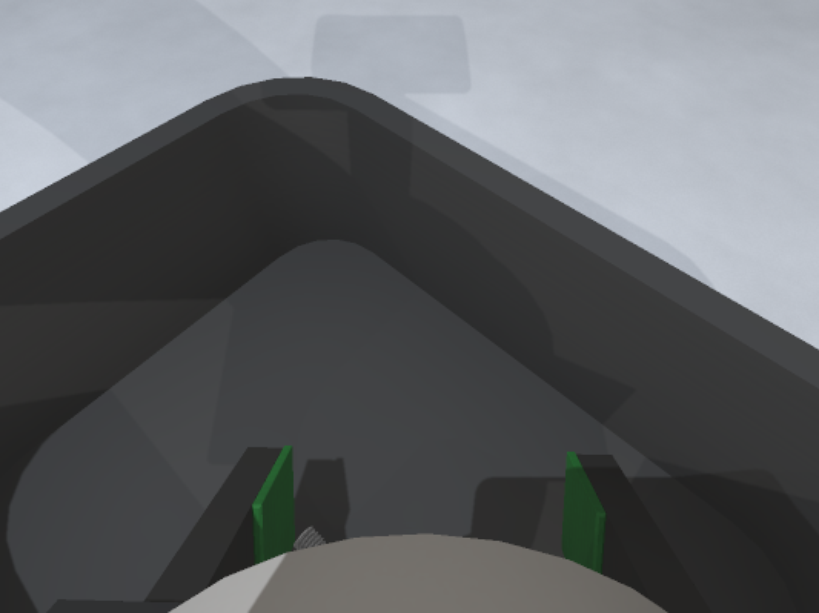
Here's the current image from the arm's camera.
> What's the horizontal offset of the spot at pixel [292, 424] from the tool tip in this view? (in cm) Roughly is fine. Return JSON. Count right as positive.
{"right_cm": -4}
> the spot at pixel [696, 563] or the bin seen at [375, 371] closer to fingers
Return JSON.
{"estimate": "bin seen at [375, 371]"}
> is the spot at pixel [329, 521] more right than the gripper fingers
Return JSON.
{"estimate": false}
